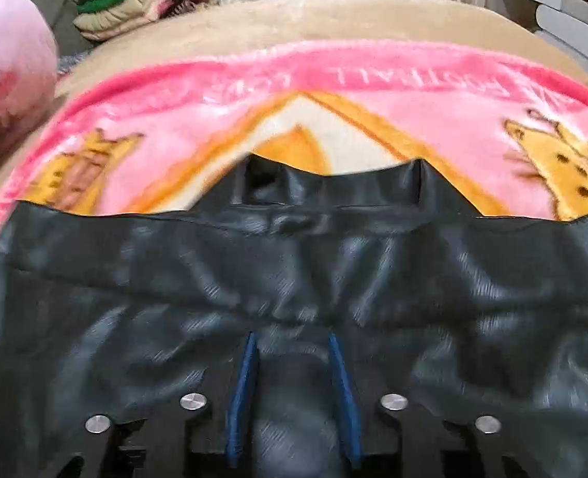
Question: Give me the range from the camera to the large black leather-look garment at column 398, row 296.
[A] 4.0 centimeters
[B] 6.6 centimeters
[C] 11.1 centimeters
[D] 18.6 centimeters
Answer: C

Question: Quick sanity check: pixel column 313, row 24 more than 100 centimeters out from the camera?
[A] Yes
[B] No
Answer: B

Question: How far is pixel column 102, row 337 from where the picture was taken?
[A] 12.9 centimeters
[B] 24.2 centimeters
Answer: A

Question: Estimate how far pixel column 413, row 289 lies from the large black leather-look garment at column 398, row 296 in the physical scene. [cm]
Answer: 0.6 centimeters

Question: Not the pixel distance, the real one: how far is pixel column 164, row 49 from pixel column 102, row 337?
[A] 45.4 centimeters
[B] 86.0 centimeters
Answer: B

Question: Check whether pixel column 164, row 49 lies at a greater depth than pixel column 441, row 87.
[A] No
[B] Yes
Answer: B

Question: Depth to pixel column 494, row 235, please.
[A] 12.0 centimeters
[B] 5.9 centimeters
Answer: A

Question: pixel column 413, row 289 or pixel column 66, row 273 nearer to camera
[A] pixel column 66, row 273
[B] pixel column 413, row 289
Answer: B

